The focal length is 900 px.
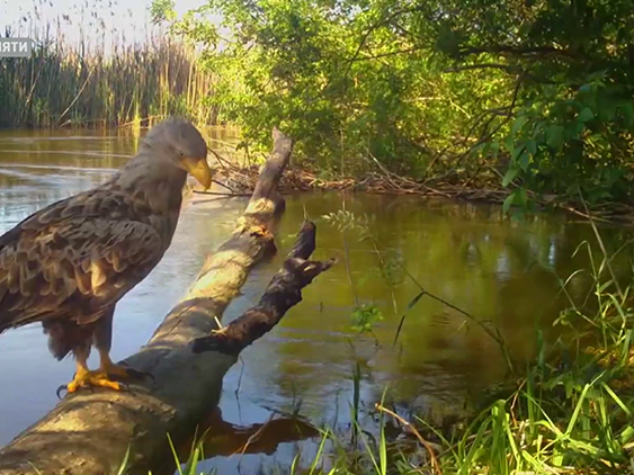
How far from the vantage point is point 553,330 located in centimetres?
427

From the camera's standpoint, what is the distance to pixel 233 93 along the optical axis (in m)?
8.85

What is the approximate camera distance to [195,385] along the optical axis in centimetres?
313

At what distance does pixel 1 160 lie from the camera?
1062 cm

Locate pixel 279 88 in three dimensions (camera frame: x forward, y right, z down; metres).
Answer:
(8.52, -0.35, -1.42)

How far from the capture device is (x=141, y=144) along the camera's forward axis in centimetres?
298

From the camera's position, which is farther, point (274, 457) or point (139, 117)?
point (139, 117)

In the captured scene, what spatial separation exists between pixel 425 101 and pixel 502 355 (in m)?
4.88

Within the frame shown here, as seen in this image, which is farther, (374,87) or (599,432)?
(374,87)

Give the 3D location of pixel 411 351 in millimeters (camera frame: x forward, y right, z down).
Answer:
(3932, 412, 498)

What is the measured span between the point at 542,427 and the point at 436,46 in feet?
10.3

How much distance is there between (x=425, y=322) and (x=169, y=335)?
1371 mm

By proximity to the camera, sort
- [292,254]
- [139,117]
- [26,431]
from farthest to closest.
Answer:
[139,117], [292,254], [26,431]

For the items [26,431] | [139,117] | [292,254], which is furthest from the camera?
[139,117]

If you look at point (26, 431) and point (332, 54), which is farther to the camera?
point (332, 54)

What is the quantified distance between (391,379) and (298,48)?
4.71 meters

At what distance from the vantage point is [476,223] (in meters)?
7.37

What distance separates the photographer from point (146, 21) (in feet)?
26.9

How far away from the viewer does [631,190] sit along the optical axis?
5433mm

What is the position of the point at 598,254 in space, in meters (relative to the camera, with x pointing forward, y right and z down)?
(5.86, 1.81, 0.11)

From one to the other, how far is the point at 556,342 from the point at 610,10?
64.9 inches

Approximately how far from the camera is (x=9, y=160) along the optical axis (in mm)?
10554

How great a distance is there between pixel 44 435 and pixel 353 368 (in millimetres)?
1511
